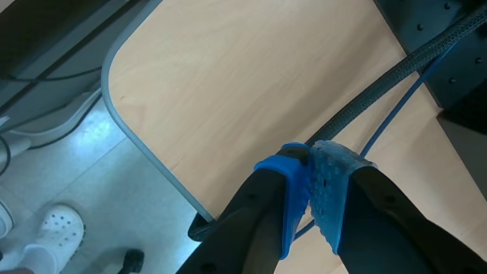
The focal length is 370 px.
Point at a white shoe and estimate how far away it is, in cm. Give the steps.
Pixel: (63, 229)
Edge pixels: (33, 243), (66, 264)
Size in pixels = √((66 - 33)² + (264 - 243)²) = 39 px
Physical size ≈ 10.1 cm
Distance = focal length × physical size / size in pixels = 370 × 10.1 / 39 = 95.8 cm
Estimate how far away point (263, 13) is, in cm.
31.0
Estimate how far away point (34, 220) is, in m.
1.049
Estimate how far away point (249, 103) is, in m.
0.328
